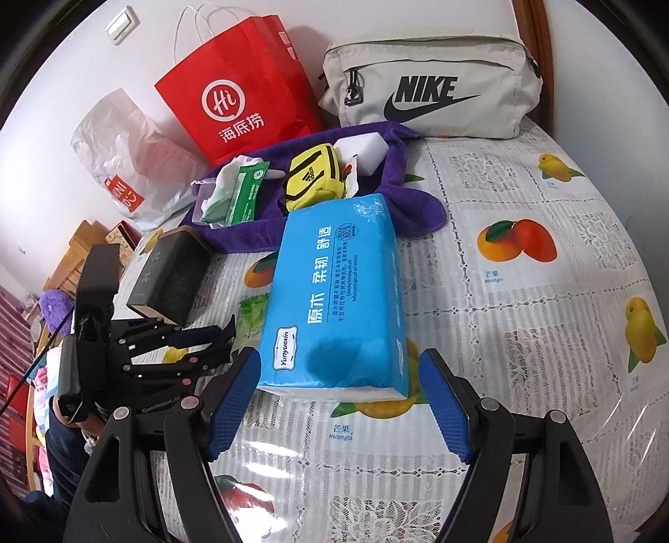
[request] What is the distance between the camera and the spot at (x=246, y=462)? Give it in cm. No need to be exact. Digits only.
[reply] 16
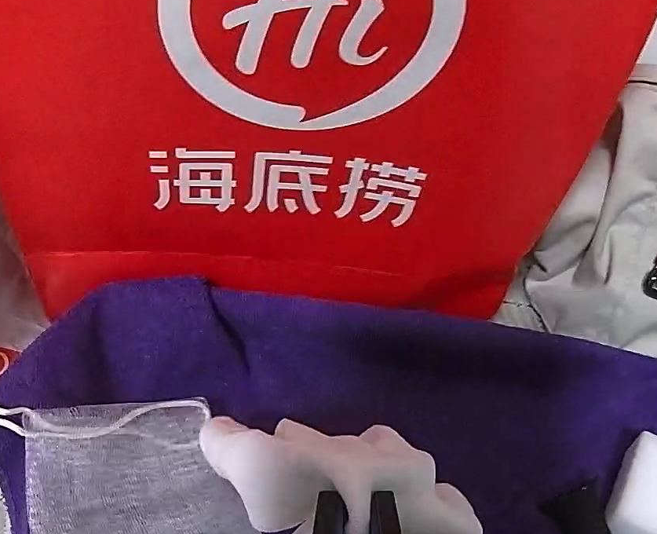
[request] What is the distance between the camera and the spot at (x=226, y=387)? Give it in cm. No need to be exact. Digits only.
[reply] 20
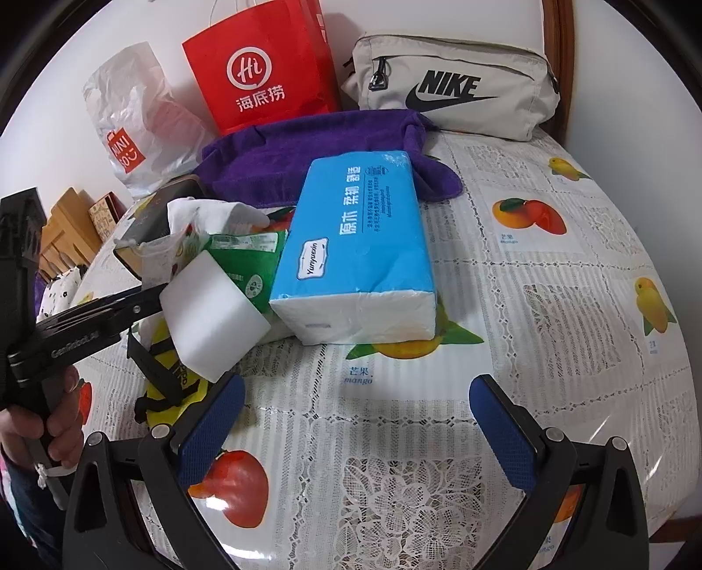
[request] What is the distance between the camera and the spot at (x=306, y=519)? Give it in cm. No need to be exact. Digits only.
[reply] 11
